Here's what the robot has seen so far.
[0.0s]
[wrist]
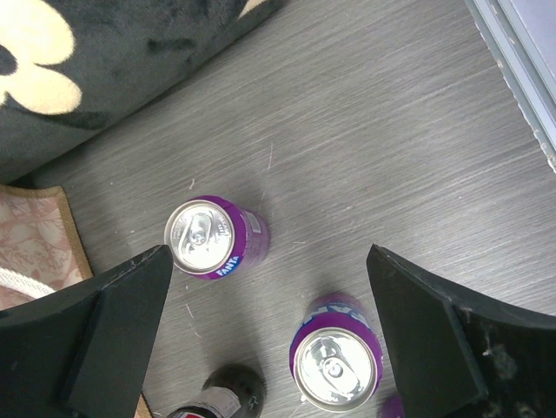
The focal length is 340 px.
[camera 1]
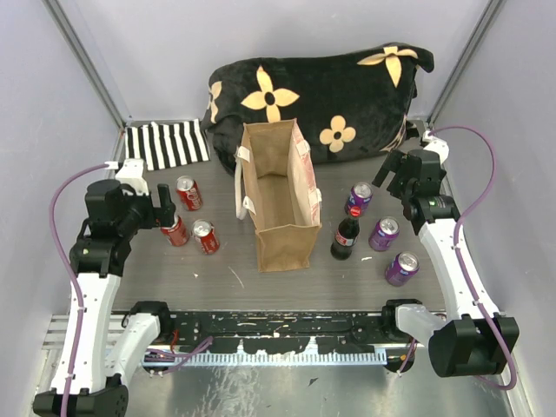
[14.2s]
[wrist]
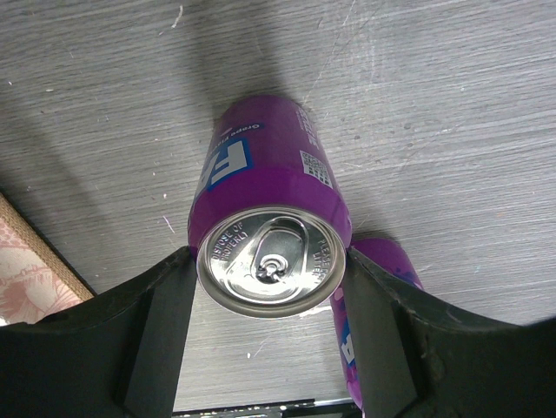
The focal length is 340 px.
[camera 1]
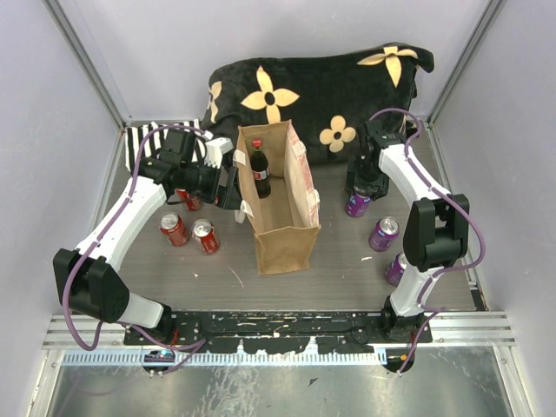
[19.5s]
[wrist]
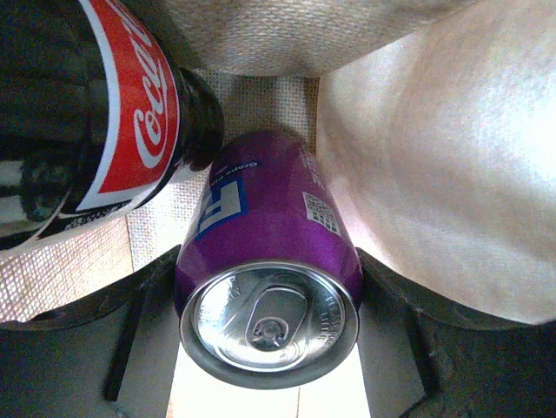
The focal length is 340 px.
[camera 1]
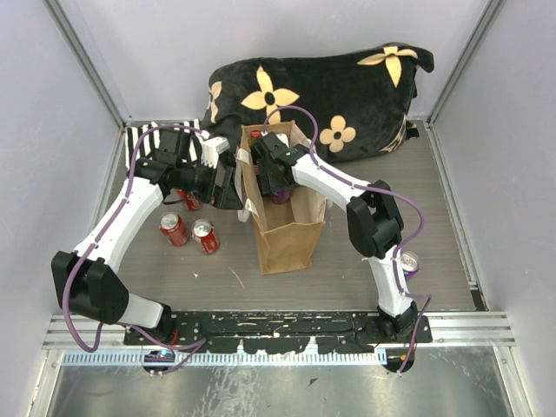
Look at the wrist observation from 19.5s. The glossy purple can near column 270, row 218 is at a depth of 4 inches.
